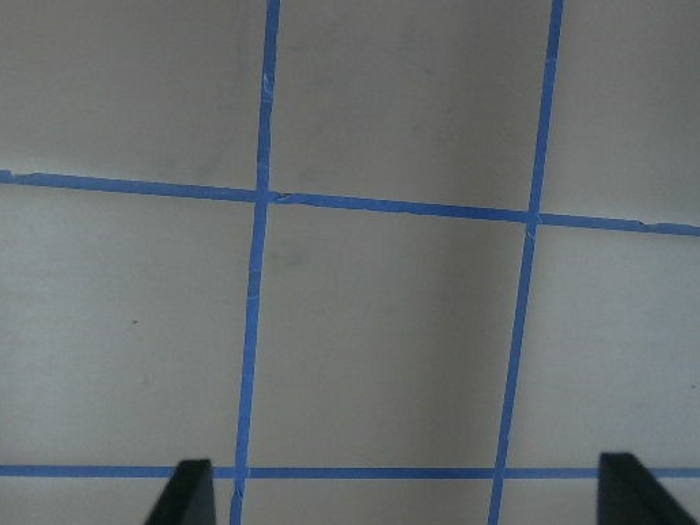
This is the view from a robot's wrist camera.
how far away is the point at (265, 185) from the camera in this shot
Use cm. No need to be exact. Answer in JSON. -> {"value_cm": 51}
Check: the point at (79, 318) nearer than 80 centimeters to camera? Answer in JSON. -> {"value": true}
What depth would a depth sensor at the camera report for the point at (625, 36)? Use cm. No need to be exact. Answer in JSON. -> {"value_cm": 53}
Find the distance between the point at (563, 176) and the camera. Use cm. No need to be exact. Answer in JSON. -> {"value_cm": 55}
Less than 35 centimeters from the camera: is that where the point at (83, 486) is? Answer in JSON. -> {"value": false}
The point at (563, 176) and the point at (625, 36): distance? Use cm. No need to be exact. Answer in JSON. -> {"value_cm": 13}
